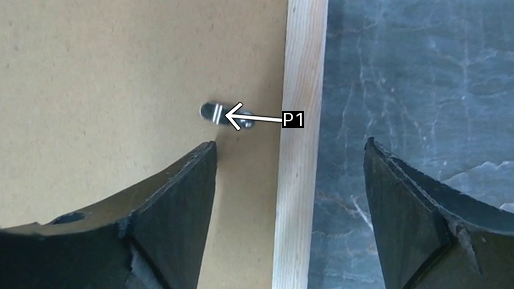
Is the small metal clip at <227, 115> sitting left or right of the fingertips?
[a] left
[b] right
[a]
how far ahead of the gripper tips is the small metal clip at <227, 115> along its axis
1.7 centimeters
